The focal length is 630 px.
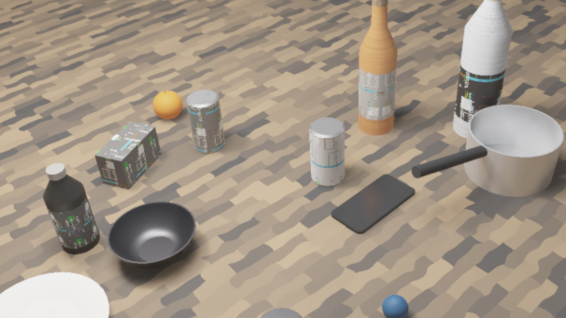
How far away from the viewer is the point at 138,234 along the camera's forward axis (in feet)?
3.721

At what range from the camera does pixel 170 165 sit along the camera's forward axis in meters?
1.308

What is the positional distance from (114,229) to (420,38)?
987 millimetres

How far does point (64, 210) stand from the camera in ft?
3.468

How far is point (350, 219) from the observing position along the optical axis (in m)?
1.134

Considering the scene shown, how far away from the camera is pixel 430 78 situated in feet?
4.978

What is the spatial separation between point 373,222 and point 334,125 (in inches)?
7.62

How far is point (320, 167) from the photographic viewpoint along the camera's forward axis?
3.920ft

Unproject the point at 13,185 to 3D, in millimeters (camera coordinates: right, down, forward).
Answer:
(-546, 53, 1288)

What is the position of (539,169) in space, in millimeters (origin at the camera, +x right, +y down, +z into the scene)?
(462, 19, 1129)

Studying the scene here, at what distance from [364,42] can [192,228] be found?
0.498m

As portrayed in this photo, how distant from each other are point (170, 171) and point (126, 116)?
0.826ft

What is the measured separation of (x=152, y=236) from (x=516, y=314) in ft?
2.047

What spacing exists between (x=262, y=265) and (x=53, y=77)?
88.0cm

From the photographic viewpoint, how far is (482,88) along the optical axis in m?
1.237

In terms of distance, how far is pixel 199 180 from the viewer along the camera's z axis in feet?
4.143

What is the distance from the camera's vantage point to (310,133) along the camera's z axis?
1170mm

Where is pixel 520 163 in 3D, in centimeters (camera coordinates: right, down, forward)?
(42.3, 0.8, 111.7)
